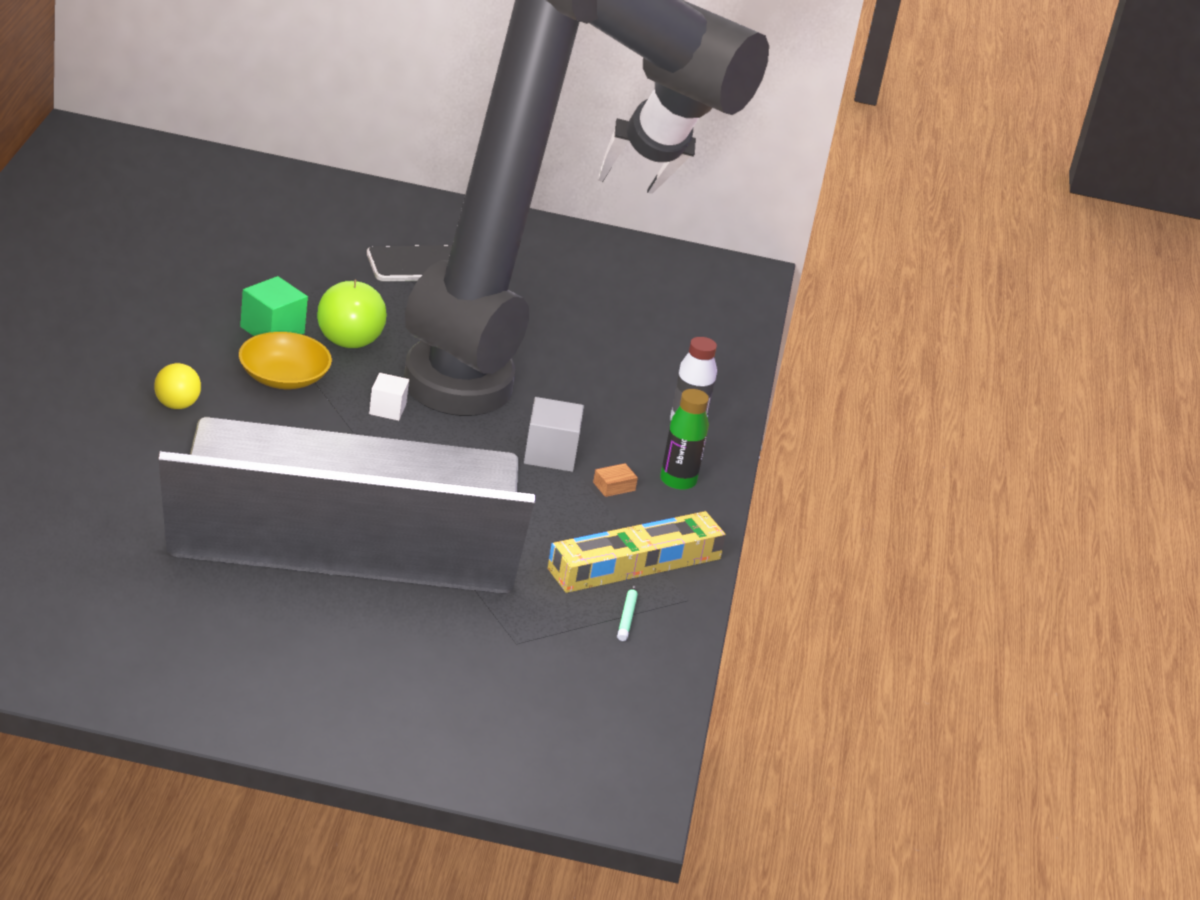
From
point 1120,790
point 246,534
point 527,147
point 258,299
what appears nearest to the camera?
point 246,534

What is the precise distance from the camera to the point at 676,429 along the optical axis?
2.571 metres

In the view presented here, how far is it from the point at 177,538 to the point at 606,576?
17.52 inches

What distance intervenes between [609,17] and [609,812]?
34.09 inches

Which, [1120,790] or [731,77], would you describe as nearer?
[731,77]

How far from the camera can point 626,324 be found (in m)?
2.882

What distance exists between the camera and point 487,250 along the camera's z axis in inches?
101.74

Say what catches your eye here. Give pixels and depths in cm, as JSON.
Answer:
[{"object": "block", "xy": [389, 396], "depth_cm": 262.3}, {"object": "pen", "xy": [627, 614], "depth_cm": 239.4}]

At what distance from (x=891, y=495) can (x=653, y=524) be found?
5.840 ft

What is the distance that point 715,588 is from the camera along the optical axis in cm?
247.0

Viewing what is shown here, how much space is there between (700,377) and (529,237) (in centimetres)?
45.6

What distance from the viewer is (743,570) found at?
395.5 centimetres

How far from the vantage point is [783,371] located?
449.6 centimetres

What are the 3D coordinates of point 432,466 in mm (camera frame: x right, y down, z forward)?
(-184, 18, 2554)

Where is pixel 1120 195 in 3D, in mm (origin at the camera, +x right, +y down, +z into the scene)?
(1181, -577, 5283)

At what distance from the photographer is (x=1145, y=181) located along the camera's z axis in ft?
17.238

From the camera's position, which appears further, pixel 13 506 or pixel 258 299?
pixel 258 299

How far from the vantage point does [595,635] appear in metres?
2.376
